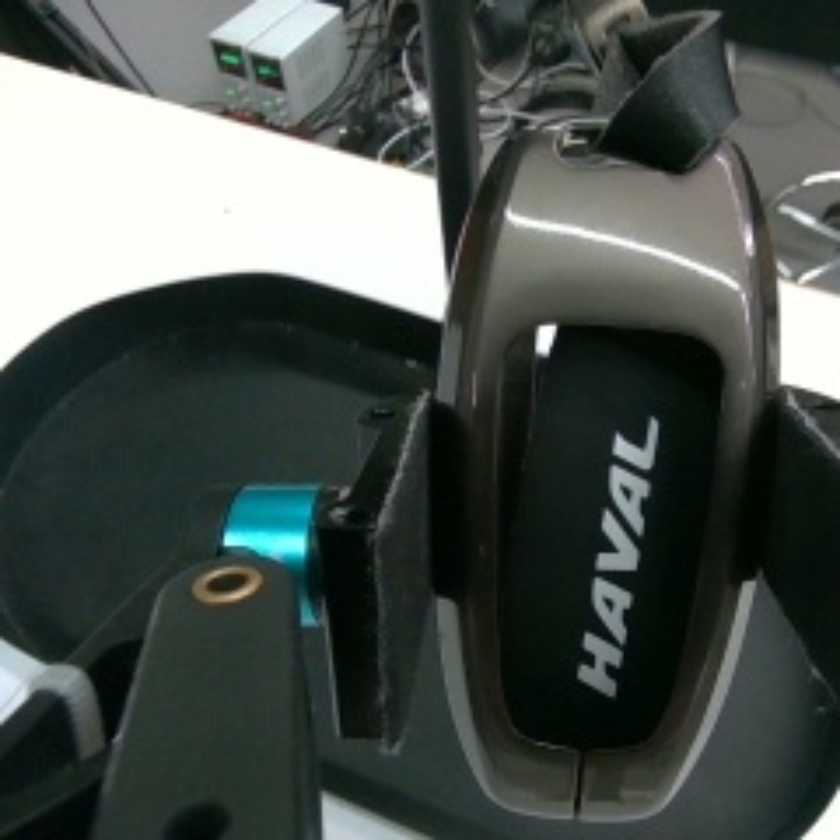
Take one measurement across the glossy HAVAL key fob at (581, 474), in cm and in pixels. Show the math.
Actual size ≈ 3.7 cm
Edges: (437, 461), (744, 490)
Size in pixels = √((744 - 437)² + (490 - 461)²) = 308 px
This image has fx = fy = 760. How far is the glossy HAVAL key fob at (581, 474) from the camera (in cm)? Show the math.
Depth = focal length × actual size / size in pixels = 760 × 3.7 / 308 = 9.1 cm
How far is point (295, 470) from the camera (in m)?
0.277
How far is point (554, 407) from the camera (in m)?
0.087
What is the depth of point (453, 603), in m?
0.096
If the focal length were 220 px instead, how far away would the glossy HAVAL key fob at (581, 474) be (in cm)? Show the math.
Depth = focal length × actual size / size in pixels = 220 × 3.7 / 308 = 2.6 cm
